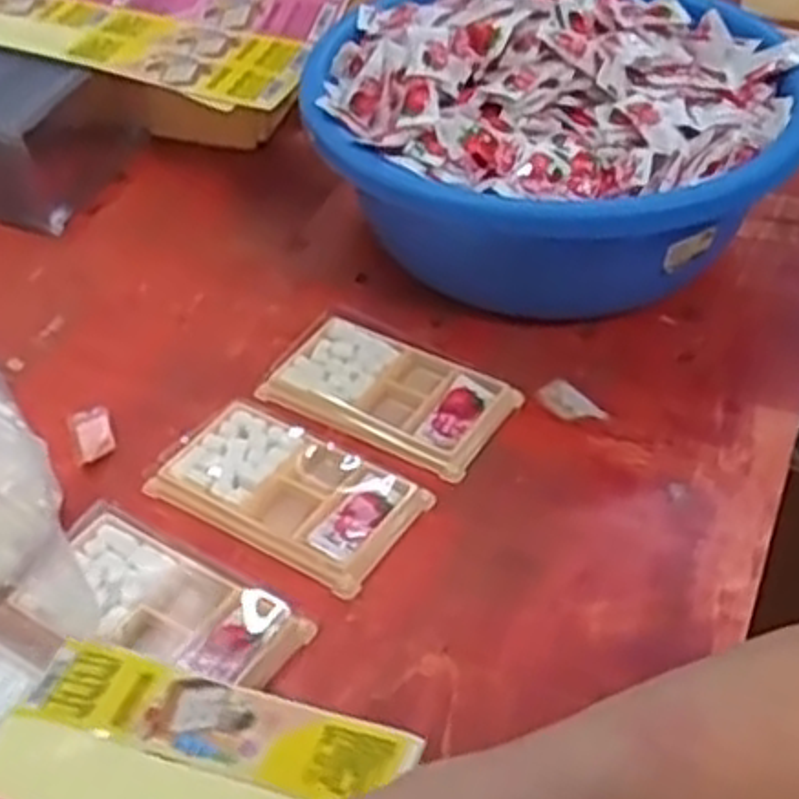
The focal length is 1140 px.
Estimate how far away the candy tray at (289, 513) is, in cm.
61.4
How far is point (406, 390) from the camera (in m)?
0.662
